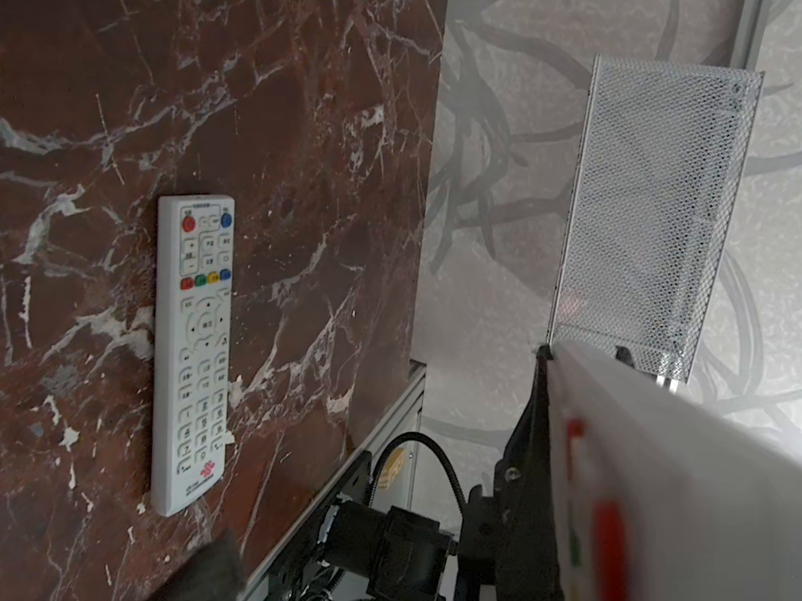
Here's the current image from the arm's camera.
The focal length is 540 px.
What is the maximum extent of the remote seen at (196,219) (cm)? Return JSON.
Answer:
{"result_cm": 18.2}
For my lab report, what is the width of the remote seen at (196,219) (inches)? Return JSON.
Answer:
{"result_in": 1.7}
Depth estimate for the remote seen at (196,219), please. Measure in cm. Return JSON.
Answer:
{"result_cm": 30.7}
